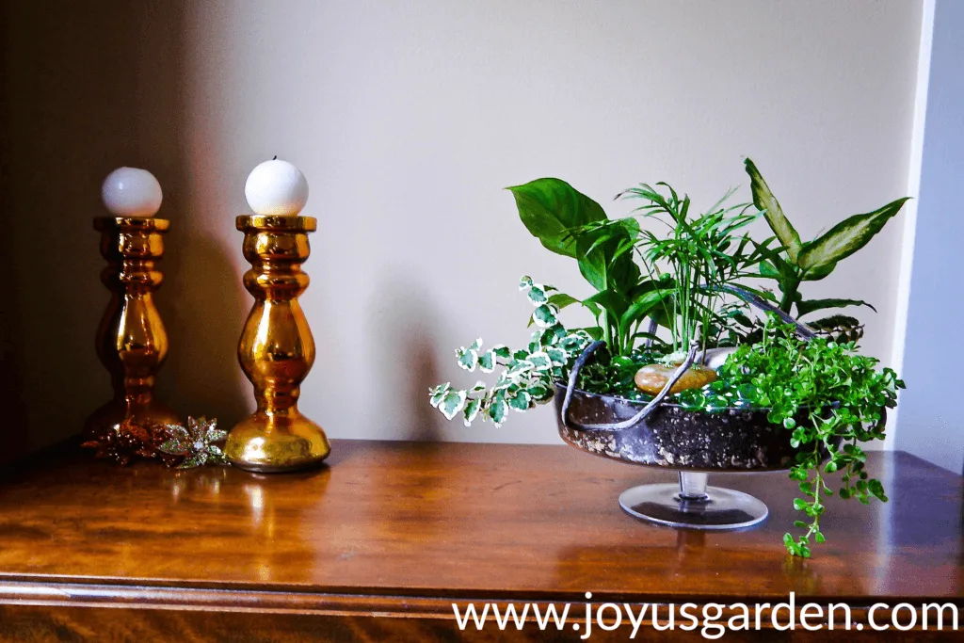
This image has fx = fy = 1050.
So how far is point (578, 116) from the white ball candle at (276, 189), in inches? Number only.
17.0

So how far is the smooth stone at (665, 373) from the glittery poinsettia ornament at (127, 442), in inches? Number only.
26.4

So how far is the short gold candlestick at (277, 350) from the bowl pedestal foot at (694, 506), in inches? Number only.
20.6

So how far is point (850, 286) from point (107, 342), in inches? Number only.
39.1

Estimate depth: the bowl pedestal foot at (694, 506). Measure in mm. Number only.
1156

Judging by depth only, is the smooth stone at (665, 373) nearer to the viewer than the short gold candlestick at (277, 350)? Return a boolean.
true

